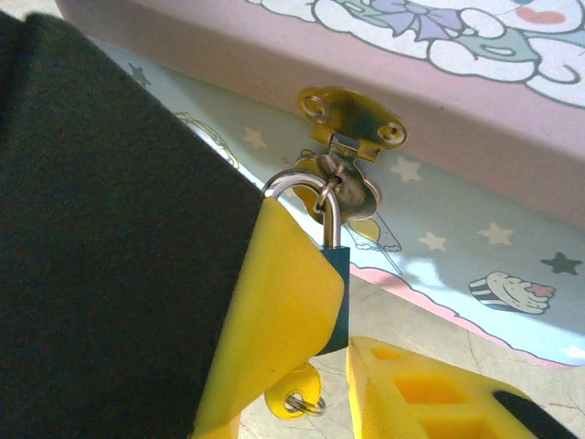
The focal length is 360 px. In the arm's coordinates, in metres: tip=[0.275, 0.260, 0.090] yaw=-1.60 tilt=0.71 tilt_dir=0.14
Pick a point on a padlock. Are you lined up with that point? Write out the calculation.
Padlock: at (343, 318)
Where the gripper would land, going straight down: (294, 356)
Gap right in the image: about 0.014 m
Gap up in the image: about 0.009 m
Image right, in the arm's axes = (cos(yaw), sin(yaw)) = (cos(-1.60), sin(-1.60)) = (-0.029, -1.000)
Image up, in the arm's axes = (-sin(yaw), cos(yaw)) = (1.000, -0.029)
Move = gap right * image right + gap up * image up = 0.014 * (-0.029, -1.000) + 0.009 * (1.000, -0.029) = (0.009, -0.014) m
Goal = tip + move = (0.275, 0.260) + (0.009, -0.014) = (0.284, 0.246) m
Length of the move = sqrt(0.009^2 + (-0.014)^2) = 0.017 m
Lined up (within 0.02 m)? 0.017 < 0.02, so yes
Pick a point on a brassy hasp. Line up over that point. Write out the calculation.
Brassy hasp: at (352, 121)
Where the gripper would land, going straight down: (294, 356)
Gap right in the image: about 0.018 m
Gap up in the image: about 0.050 m
Image right, in the arm's axes = (cos(yaw), sin(yaw)) = (cos(-1.60), sin(-1.60)) = (-0.029, -1.000)
Image up, in the arm's axes = (-sin(yaw), cos(yaw)) = (1.000, -0.029)
Move = gap right * image right + gap up * image up = 0.018 * (-0.029, -1.000) + 0.050 * (1.000, -0.029) = (0.049, -0.019) m
Goal = tip + move = (0.275, 0.260) + (0.049, -0.019) = (0.324, 0.241) m
Length of the move = sqrt(0.049^2 + (-0.019)^2) = 0.053 m
Lined up before moving (within 0.02 m)? 0.053 >= 0.02, so no
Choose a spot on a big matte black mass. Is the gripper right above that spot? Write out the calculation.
Big matte black mass: at (101, 256)
Where the gripper would land, going straight down: (294, 356)
Gap right in the image: about -0.015 m
Gap up in the image: about 0.019 m
Image right, in the arm's axes = (cos(yaw), sin(yaw)) = (cos(-1.60), sin(-1.60)) = (-0.029, -1.000)
Image up, in the arm's axes = (-sin(yaw), cos(yaw)) = (1.000, -0.029)
Move = gap right * image right + gap up * image up = -0.015 * (-0.029, -1.000) + 0.019 * (1.000, -0.029) = (0.019, 0.014) m
Goal = tip + move = (0.275, 0.260) + (0.019, 0.014) = (0.294, 0.274) m
Length of the move = sqrt(0.019^2 + 0.014^2) = 0.024 m
Lined up (within 0.02 m)? 0.024 >= 0.02, so no
